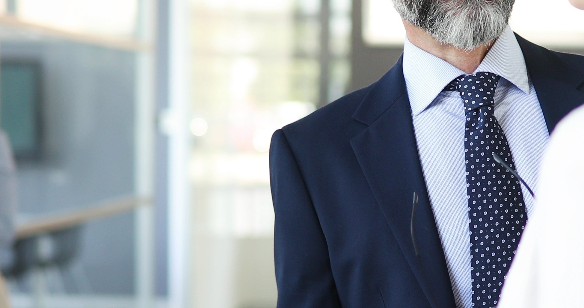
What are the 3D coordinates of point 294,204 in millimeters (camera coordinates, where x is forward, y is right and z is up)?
(1129, 4, -63)

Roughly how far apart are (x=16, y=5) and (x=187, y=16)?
2081 millimetres

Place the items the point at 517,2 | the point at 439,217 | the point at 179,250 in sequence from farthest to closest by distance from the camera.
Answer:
the point at 179,250, the point at 517,2, the point at 439,217

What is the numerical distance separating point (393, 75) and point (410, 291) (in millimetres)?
315

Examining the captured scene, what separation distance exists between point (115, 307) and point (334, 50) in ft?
7.99

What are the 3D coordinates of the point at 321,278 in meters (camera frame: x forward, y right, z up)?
(1.12, 0.04, -0.16)

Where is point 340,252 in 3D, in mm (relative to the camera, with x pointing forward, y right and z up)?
(1091, 60, -120)

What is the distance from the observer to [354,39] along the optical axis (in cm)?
560

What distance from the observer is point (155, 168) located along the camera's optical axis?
5991 millimetres

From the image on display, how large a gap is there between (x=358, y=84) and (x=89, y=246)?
5.72 ft

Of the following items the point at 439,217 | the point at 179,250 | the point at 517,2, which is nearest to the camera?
the point at 439,217

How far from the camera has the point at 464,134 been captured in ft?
3.72

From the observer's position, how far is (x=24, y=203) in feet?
12.6

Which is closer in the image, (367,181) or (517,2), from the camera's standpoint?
(367,181)

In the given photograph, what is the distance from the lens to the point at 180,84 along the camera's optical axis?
581 centimetres

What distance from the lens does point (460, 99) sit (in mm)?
1160

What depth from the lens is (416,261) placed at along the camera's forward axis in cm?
104

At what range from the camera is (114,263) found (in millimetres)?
4746

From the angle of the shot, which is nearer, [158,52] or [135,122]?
[135,122]

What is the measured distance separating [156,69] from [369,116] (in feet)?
16.4

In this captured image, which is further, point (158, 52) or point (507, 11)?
point (158, 52)

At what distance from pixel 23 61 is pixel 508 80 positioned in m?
3.02

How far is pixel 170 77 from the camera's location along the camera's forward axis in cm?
585
